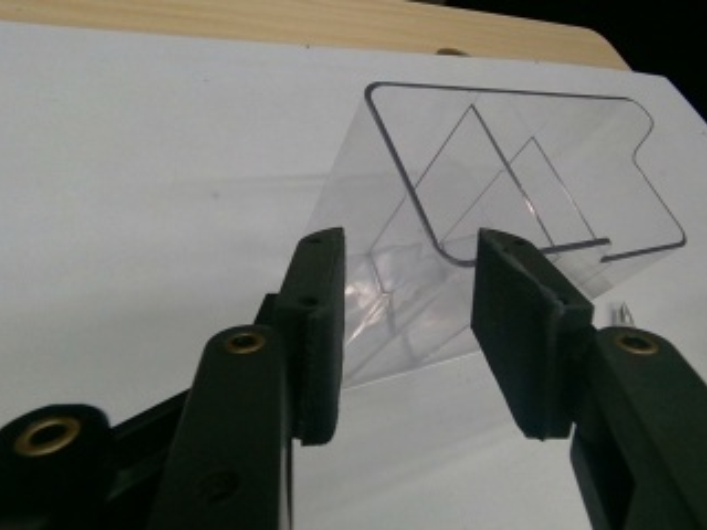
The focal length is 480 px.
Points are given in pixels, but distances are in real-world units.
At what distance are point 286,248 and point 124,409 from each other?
0.091 meters

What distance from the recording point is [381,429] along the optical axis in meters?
0.190

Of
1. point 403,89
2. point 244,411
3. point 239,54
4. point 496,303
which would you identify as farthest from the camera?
point 239,54

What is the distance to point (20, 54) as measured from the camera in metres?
0.226

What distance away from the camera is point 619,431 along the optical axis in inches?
2.41

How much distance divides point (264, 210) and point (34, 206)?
0.292 feet

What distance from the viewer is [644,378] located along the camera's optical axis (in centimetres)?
6.4

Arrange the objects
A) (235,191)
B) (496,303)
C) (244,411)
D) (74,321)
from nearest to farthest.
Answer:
(244,411)
(496,303)
(74,321)
(235,191)

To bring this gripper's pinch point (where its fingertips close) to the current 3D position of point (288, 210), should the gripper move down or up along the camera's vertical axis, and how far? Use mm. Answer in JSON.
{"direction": "up", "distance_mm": 28}

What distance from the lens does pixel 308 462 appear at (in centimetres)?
17.5

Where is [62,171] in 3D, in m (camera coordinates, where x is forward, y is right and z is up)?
(0.203, -0.120, 0.039)

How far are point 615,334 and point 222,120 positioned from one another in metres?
0.219

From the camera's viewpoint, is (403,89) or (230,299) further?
(230,299)

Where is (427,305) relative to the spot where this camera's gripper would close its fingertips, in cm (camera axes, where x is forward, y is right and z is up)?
(0.8, 0.3, -0.8)

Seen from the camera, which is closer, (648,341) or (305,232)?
(648,341)

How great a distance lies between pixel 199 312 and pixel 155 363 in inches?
0.98

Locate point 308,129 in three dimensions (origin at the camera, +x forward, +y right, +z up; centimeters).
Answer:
(26.2, -2.4, 7.4)

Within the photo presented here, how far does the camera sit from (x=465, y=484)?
0.620 feet

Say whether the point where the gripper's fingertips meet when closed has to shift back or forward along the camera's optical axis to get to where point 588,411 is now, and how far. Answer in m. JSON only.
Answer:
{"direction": "back", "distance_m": 0.038}

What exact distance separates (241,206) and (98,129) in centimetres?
7.1

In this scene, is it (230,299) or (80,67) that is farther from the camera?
(80,67)

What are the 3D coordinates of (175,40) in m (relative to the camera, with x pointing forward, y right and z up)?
(0.263, -0.096, 0.121)

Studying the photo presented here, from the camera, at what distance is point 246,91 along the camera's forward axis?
26.1 centimetres

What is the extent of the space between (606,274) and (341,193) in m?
0.102

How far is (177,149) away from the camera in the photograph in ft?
0.745

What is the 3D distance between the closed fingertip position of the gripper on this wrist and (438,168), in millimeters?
78

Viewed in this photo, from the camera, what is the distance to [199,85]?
0.826ft
